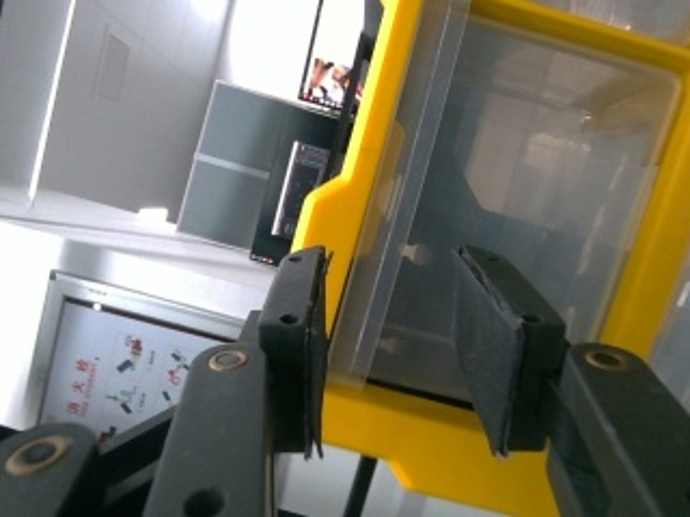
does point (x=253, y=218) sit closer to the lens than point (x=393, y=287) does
No
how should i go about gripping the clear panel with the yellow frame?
gently, by the edge, without scratching it
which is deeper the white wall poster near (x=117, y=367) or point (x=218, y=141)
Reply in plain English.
Point (x=218, y=141) is deeper.
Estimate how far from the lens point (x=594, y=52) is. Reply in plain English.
Around 0.5ft.
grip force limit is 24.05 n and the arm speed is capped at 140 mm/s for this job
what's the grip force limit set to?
24.05 n
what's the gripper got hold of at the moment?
it doesn't seem to be holding anything, there's just a gap between its jaws.
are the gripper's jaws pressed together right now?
no, they're apart
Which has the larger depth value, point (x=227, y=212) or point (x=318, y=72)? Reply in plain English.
It's point (x=227, y=212).
